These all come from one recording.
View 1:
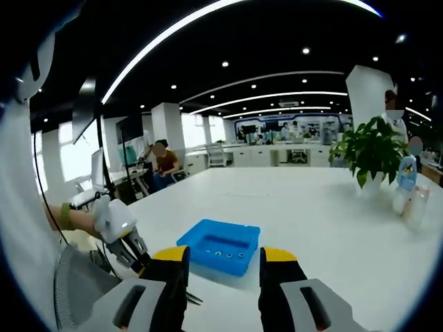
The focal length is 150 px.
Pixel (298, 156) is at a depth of 4.47 metres.
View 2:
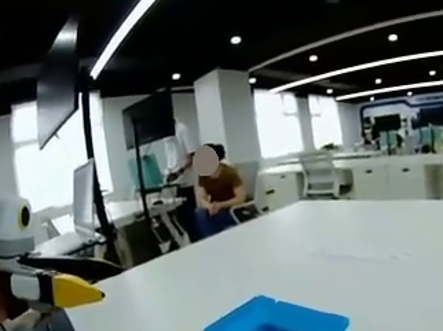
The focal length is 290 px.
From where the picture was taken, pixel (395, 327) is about 0.31 metres away.
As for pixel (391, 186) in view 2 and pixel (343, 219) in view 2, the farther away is pixel (391, 186) in view 2.
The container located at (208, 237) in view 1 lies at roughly 0.39 metres from the camera.
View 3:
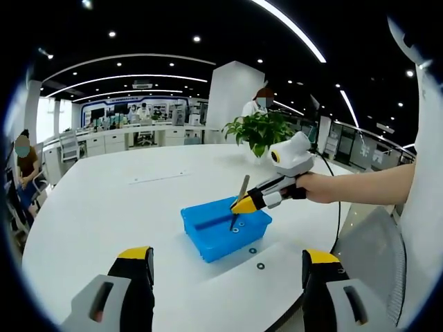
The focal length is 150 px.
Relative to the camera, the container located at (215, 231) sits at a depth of 0.32 metres.
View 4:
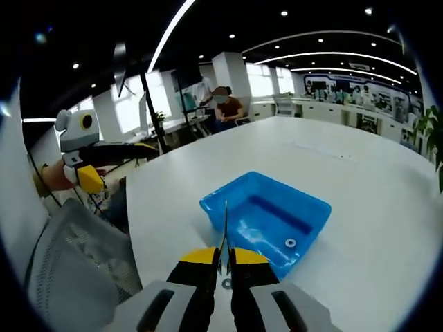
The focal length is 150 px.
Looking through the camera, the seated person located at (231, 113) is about 2.10 metres away.
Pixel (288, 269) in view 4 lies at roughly 0.11 metres from the camera.
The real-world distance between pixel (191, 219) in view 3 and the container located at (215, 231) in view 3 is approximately 0.06 metres.
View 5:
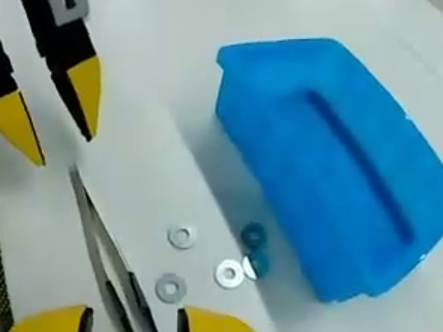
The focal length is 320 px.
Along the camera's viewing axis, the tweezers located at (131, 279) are 0.15 metres out.
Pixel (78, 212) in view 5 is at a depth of 0.16 metres.
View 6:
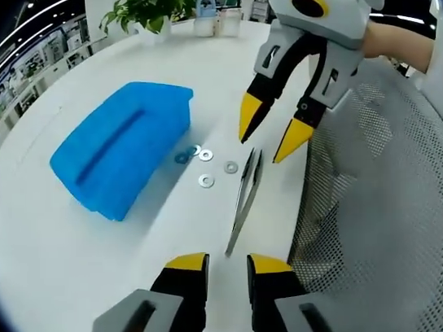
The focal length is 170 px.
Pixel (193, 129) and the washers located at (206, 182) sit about 0.08 metres from each other.
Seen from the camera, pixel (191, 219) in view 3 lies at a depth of 0.31 metres.
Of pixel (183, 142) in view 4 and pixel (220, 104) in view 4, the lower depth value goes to pixel (220, 104) in view 4.
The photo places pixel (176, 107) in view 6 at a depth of 0.17 metres.
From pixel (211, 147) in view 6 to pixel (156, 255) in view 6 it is 0.13 metres.
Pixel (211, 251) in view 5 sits 0.17 metres from the camera.
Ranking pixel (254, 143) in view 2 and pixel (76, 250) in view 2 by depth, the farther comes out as pixel (254, 143) in view 2.
